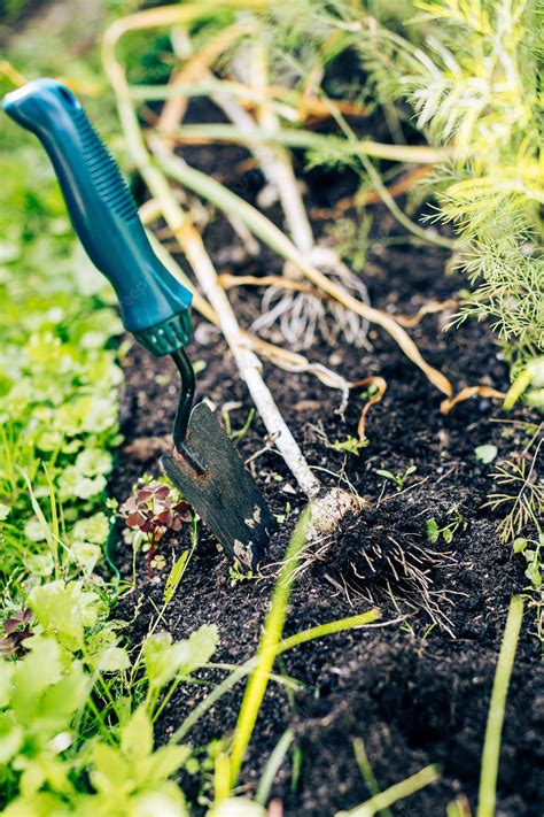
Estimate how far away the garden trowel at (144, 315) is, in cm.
60.2
